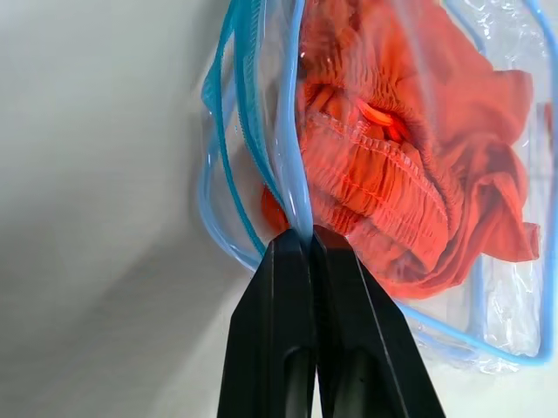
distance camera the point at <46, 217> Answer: around 3.9 in
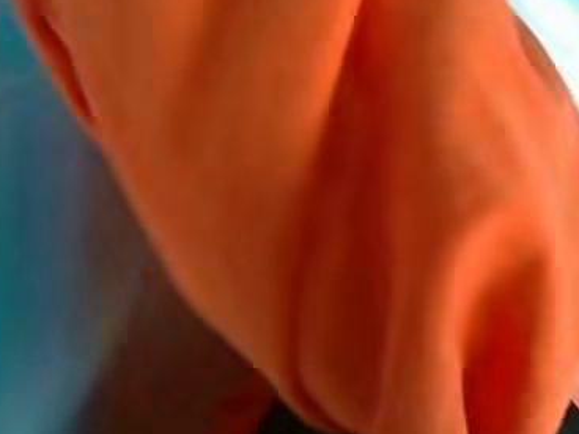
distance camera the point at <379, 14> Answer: around 2.4 in
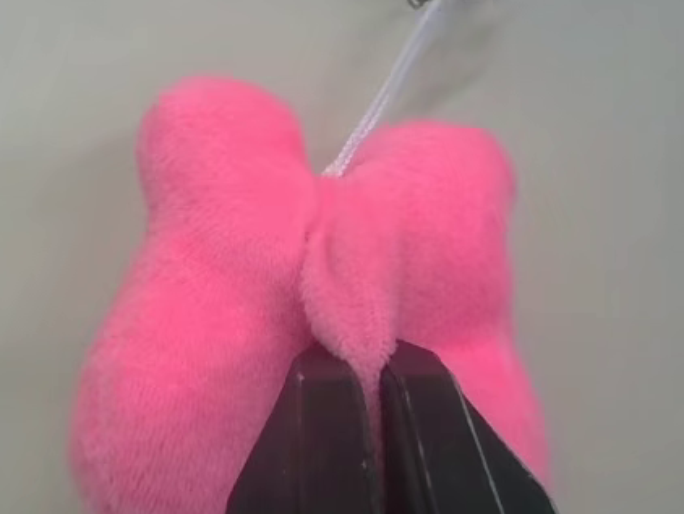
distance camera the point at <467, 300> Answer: around 4.0 in
